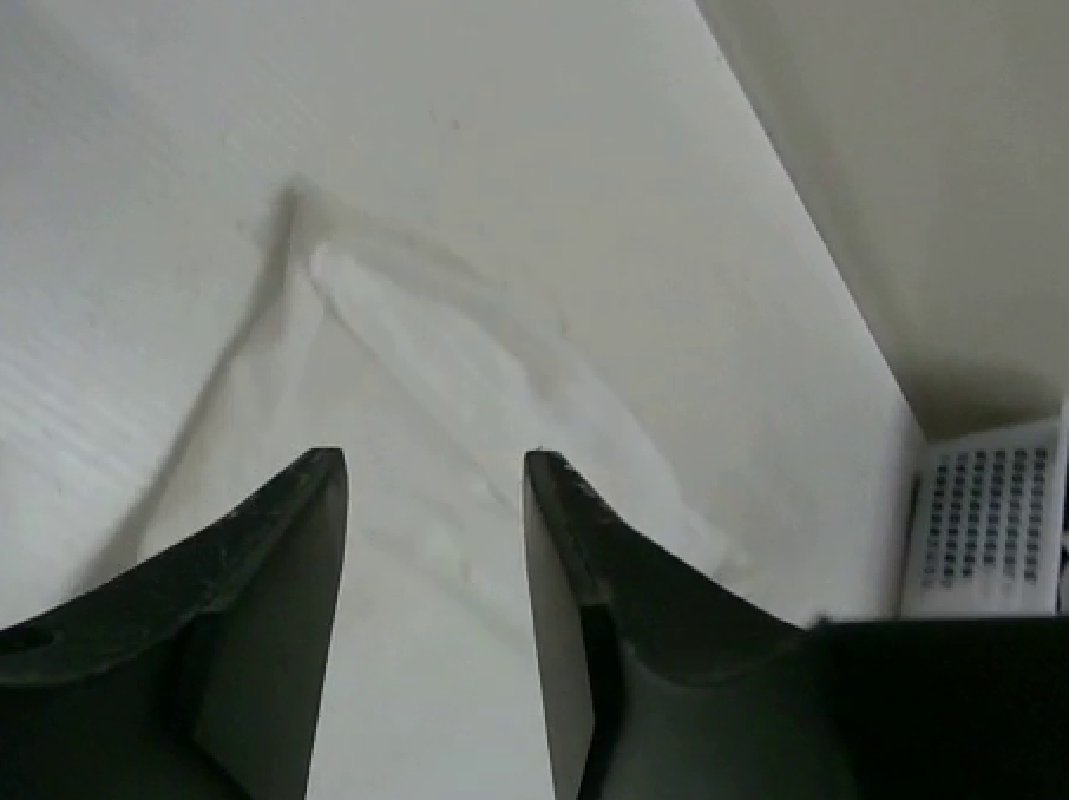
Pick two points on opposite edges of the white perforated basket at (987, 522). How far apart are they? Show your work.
Actual size ≈ 9.8 cm
Edge pixels: (917, 512), (1061, 522)
Size in the image = √((1061 − 917)² + (522 − 512)²) = 144 px
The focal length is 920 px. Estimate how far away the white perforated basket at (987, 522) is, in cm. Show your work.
Distance = focal length × actual size ÷ size in the image = 920 × 9.8 ÷ 144 = 62.6 cm
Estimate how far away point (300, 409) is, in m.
0.262
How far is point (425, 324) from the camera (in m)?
0.302
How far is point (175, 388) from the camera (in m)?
0.232
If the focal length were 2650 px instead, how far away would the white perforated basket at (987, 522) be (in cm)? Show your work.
Distance = focal length × actual size ÷ size in the image = 2650 × 9.8 ÷ 144 = 180.3 cm
